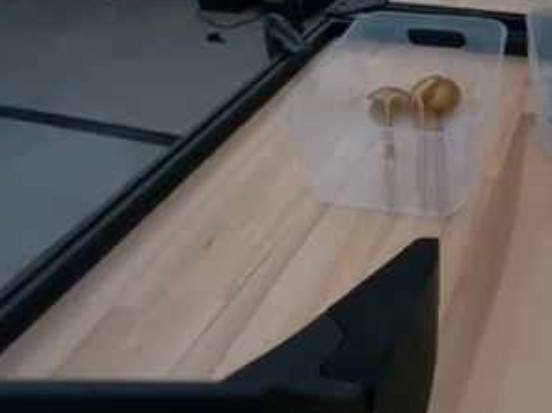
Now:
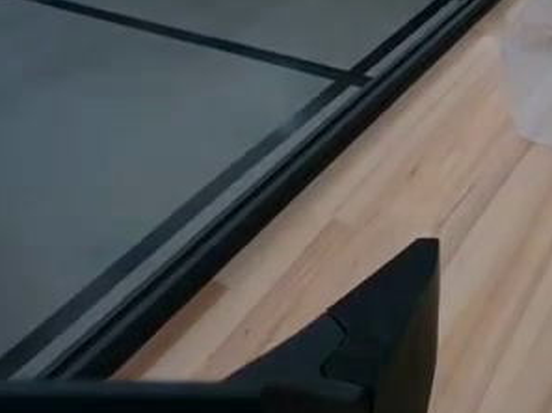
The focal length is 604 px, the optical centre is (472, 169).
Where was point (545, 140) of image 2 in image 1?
[343, 199]
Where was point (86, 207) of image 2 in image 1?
out of view
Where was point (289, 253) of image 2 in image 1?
[61, 348]
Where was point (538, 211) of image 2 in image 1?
[332, 271]
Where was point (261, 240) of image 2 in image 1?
[28, 338]
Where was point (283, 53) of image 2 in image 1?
[107, 121]
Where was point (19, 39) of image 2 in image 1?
out of view
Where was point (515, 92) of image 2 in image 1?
[308, 155]
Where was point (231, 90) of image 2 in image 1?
[45, 165]
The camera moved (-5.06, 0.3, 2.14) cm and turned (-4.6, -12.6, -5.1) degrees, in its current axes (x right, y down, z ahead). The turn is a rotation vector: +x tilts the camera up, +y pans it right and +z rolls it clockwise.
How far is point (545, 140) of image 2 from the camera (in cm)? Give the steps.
In image 1: (343, 199)
Lens distortion: small
Corrected for the turn = (343, 199) rotated by (4.6, 12.6, 5.1) degrees = (478, 145)
Parallax in x = 478 - 545 = -67 px
Pixels from centre = 478 - 472 = 6 px
Depth = (focal length × move right - pixels from centre × move ahead) / parallax = (604 × (-5.06) - 6 × 2.14) / (-67) = (-3056.24 - 12.84) / (-67) = -3069.08 / (-67) = 45.8 cm
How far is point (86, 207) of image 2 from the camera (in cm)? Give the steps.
In image 1: out of view, so can't triangulate
Estimated depth ≈ 173.4 cm
